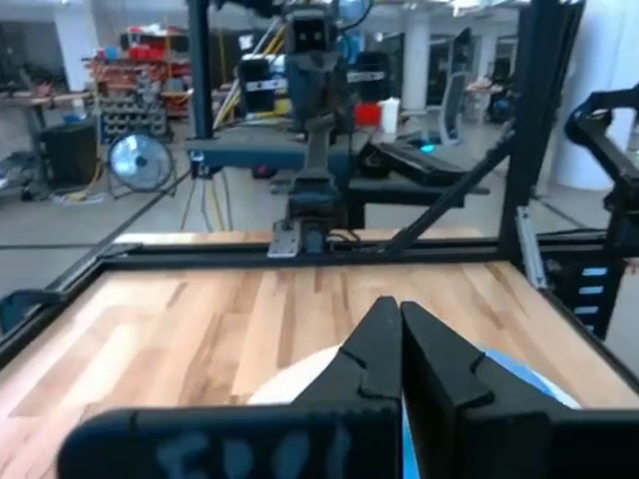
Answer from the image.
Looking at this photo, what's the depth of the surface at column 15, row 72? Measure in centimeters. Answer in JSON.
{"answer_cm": 371.3}

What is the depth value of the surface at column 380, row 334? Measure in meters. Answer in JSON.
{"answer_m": 0.083}

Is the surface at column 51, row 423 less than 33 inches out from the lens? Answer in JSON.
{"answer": true}

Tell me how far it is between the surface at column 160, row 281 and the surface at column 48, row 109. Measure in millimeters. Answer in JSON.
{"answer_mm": 4309}

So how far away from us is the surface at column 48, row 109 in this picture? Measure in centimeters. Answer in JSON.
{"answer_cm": 421.6}

